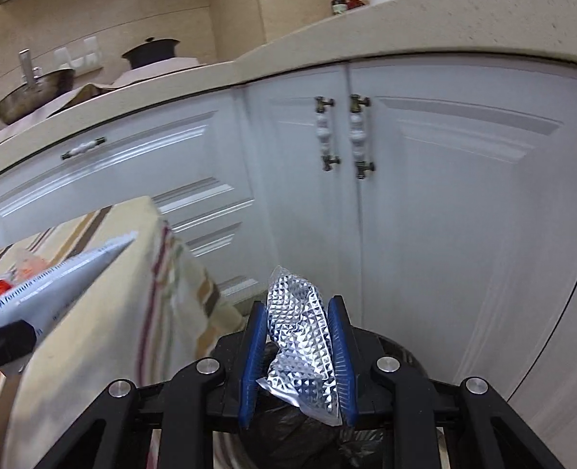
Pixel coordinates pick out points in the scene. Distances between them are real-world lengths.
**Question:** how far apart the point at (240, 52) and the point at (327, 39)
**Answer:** 69.2 centimeters.

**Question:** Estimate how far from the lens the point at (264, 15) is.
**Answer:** 68.1 centimeters.

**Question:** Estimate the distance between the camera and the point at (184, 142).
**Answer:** 67.1 centimeters.

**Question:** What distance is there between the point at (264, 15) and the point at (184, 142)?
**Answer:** 44.6 centimeters.

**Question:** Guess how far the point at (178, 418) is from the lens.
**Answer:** 5.7 centimeters.

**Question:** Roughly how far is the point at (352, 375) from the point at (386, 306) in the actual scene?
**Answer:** 46.2 centimeters.

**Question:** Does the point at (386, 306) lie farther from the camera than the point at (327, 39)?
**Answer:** Yes.

